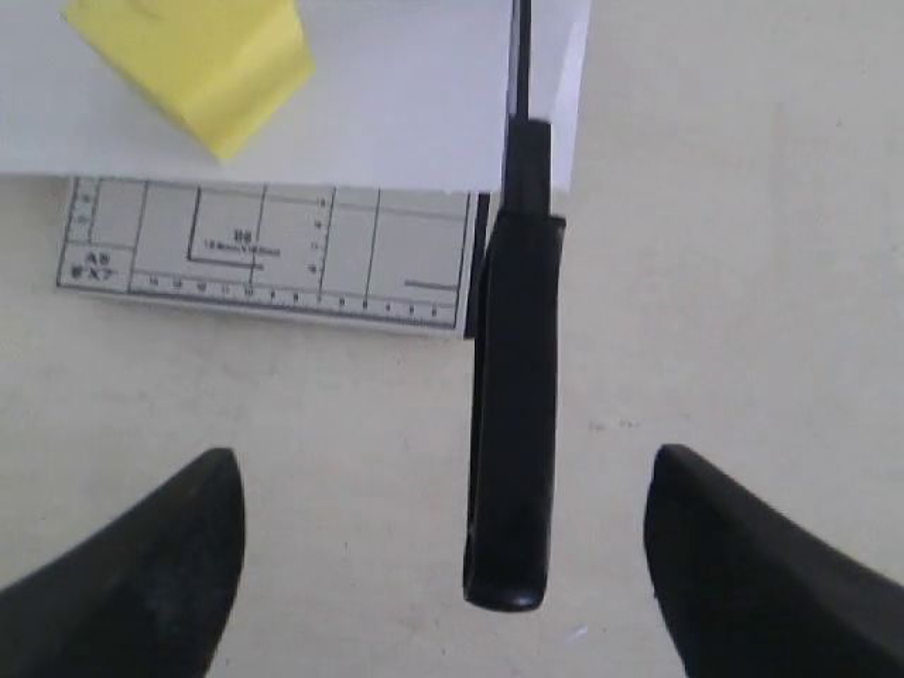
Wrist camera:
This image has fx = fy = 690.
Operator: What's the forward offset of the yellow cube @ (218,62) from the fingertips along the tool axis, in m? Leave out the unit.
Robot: 0.166
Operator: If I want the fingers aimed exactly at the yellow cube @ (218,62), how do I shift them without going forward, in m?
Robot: left by 0.081, up by 0.066
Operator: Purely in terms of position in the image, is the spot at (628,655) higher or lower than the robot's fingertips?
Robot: lower
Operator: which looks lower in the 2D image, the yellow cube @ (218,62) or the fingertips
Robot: the fingertips
